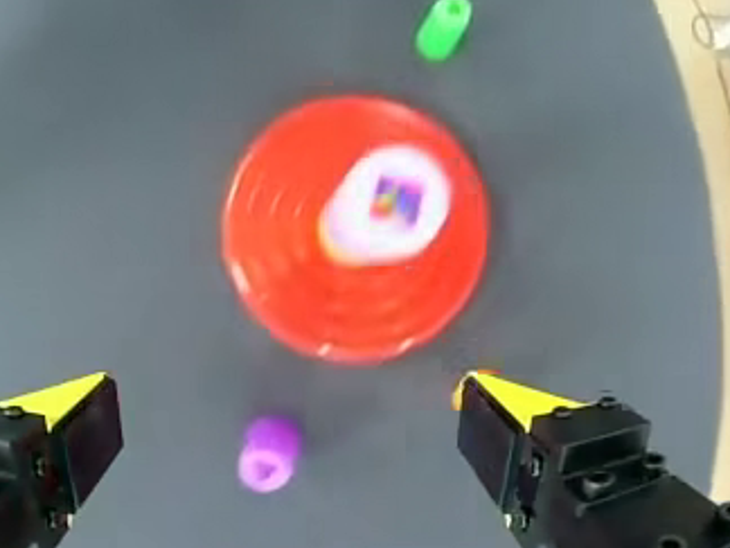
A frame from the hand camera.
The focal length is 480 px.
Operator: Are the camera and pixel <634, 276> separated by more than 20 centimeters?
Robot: yes
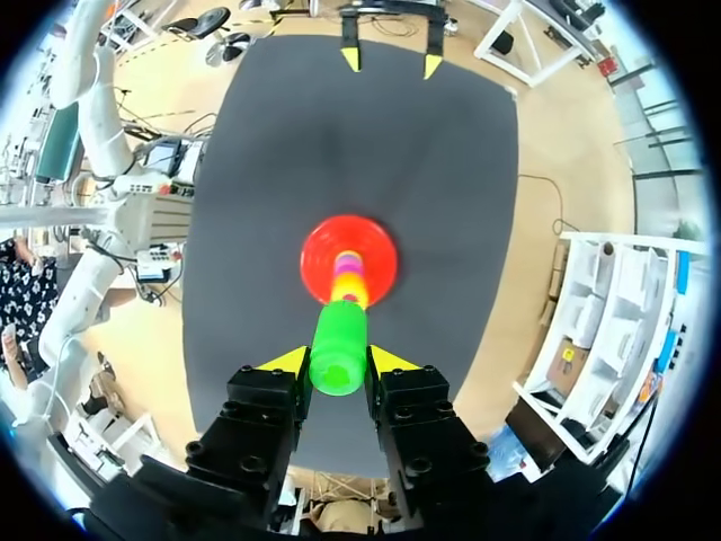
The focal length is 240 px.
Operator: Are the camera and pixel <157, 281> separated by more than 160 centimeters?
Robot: no
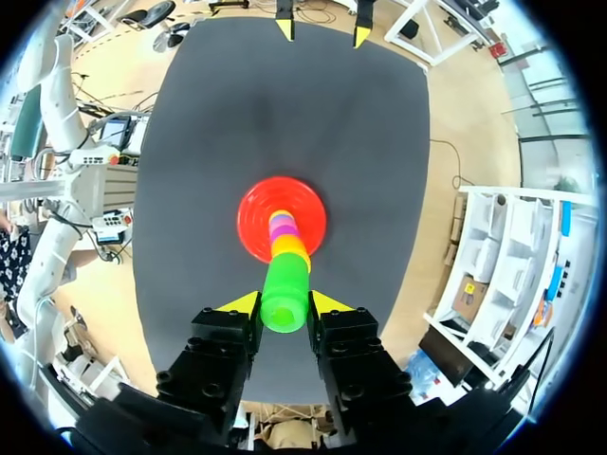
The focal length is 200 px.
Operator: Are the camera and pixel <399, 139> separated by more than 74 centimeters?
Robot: no
